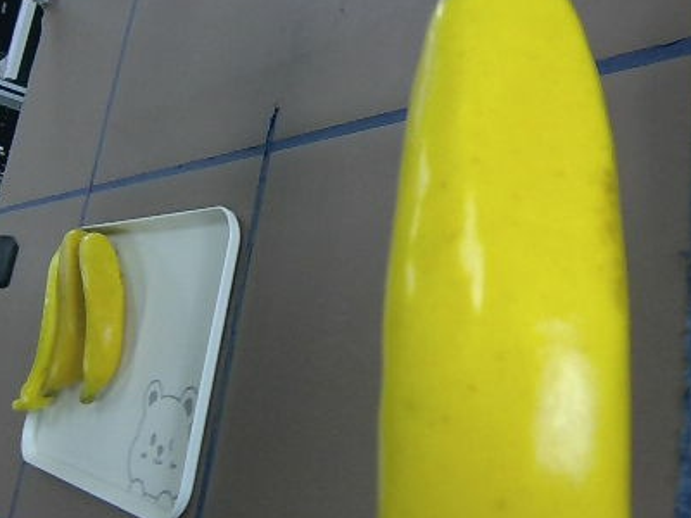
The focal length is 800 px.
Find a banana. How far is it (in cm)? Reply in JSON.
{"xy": [503, 425], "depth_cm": 10.6}
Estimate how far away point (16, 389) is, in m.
0.989
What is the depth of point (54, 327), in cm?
85.4
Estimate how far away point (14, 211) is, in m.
1.195
